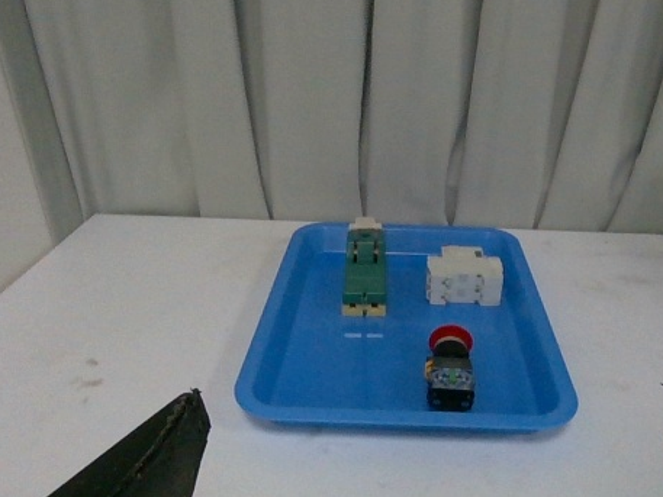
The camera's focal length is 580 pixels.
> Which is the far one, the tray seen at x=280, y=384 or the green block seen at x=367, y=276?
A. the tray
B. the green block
B.
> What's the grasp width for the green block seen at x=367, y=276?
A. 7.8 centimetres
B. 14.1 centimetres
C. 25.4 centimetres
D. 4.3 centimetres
D.
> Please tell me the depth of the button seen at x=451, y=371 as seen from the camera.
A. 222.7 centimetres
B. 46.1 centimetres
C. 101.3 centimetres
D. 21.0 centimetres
B.
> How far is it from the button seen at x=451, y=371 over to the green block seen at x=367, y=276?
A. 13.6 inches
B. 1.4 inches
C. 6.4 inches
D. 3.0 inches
C.
